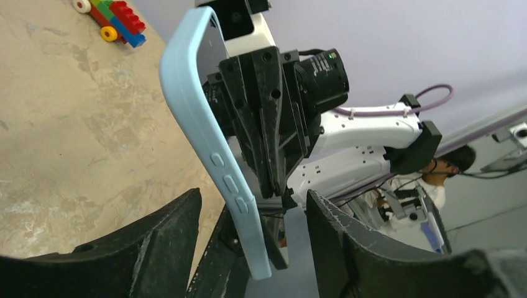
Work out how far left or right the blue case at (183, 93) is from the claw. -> 0.7 inches to the left
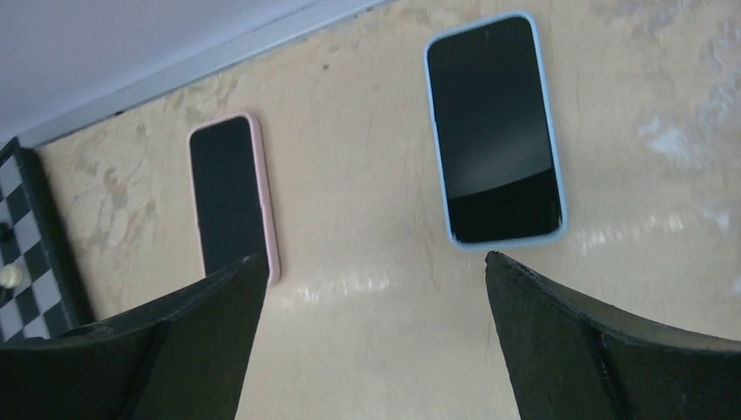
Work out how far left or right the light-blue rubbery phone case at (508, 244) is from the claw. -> 3.4 inches to the right
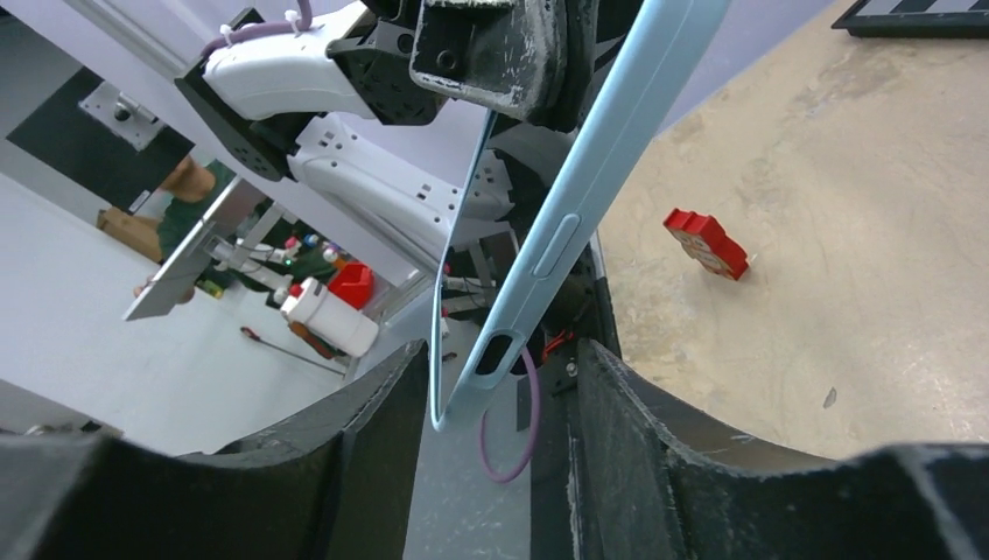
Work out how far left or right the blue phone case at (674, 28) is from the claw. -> 1.1 inches to the right
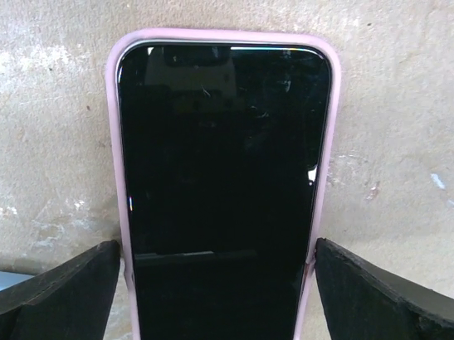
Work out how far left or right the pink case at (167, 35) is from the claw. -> 0.5 inches to the left
